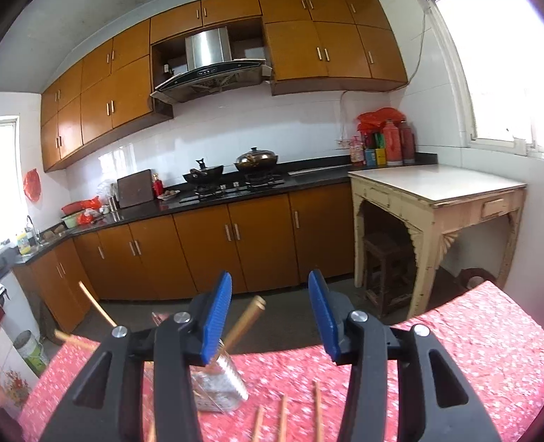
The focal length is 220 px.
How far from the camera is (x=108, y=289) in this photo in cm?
142.4

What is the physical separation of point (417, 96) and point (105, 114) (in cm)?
243.5

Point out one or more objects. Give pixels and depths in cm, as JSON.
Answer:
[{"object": "pale side table", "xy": [438, 190], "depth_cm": 55.3}, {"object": "basket", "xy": [218, 389], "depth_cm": 21.8}]

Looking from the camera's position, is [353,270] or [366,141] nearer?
[353,270]

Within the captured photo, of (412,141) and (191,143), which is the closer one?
(412,141)

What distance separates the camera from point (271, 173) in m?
1.563

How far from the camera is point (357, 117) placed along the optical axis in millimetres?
1633

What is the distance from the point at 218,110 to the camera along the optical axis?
1.582 metres

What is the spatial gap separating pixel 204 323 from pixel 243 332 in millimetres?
148

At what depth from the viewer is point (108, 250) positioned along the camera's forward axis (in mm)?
1308

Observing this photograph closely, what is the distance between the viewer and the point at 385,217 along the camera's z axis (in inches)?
49.98

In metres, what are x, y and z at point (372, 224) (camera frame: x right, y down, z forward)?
(0.625, 0.018, 1.252)

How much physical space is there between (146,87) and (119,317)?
1.768 metres

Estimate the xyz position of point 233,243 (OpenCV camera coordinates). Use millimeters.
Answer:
(-240, 141, 1333)

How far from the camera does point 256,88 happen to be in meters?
1.545

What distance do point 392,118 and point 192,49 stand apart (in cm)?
162.3

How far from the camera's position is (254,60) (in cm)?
110.6

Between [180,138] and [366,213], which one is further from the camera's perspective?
[180,138]
